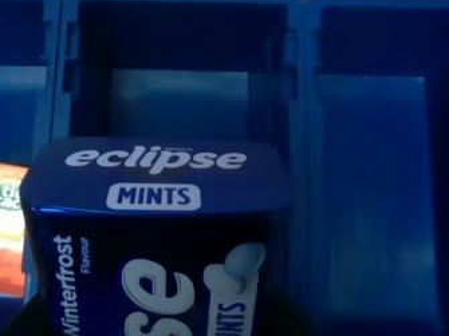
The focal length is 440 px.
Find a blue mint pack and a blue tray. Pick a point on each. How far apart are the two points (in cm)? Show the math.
Blue mint pack: at (154, 212), depth: about 5.8 cm
Blue tray: at (396, 90), depth: about 25.3 cm
Gap in the image plane: about 13.9 cm
Depth gap = 25.3 - 5.8 = 19.5 cm
Straight-line distance = sqrt(gap in the image plane^2 + depth gap^2) = sqrt(13.9^2 + 19.5^2) = 23.9 cm
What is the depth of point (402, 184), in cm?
24.4
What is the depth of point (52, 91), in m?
0.174
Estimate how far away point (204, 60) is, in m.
0.241
